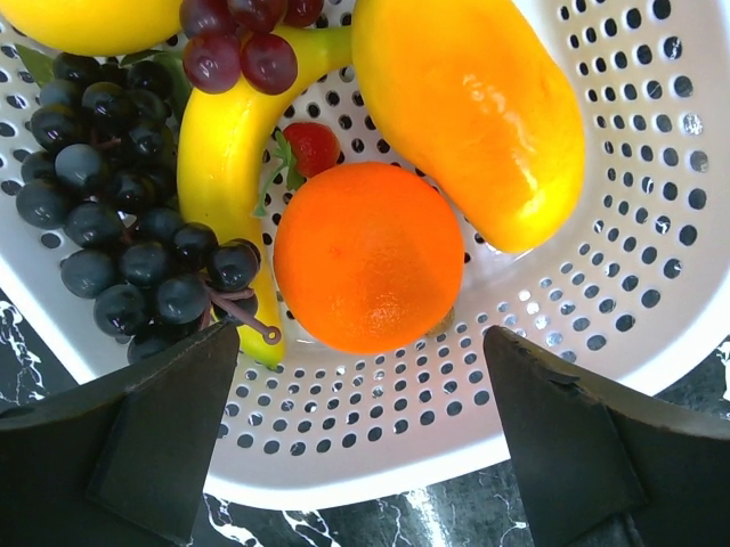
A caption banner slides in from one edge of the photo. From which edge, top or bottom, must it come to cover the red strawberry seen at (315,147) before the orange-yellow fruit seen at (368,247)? top
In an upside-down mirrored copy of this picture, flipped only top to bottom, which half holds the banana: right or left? left
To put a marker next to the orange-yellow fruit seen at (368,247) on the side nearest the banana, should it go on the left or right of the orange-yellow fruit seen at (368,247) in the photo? left
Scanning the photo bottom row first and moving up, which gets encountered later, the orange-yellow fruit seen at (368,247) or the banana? the banana
